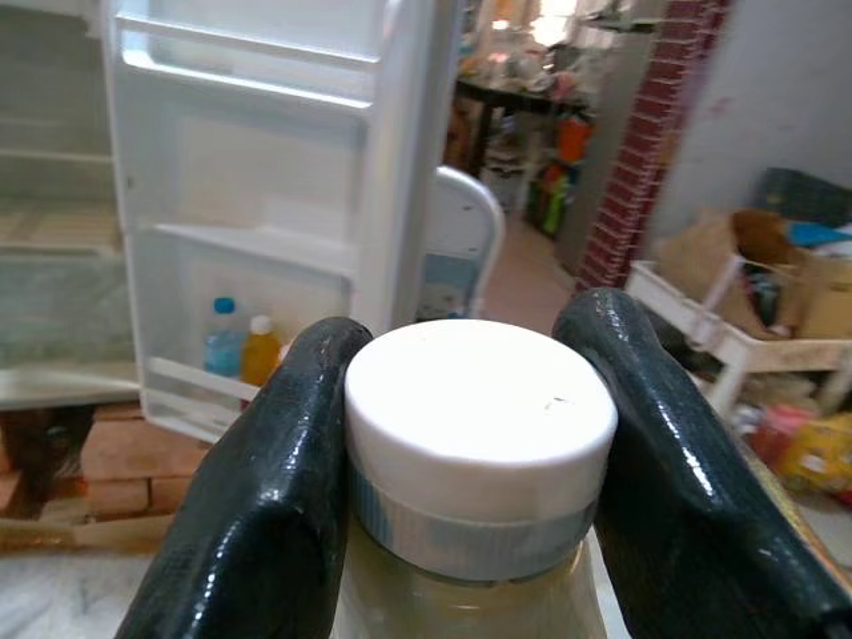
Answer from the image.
1. Would someone be mistaken to describe the bottle @ (x=222, y=340) as bigger than the white cap @ (x=481, y=425)?
No
2. If the camera can't move and both are equally far away, which of the bottle @ (x=222, y=340) or the white cap @ (x=481, y=425) would need a more wide-angle setting to fill the picture?
The bottle
3. For a vector drawn from the white cap @ (x=481, y=425) to the bottle @ (x=222, y=340) in image coordinates, does its horizontal component point left or right?
Left
4. Which appears later when sweeping across the photo from left to right, the white cap @ (x=481, y=425) or the bottle @ (x=222, y=340)?
The white cap
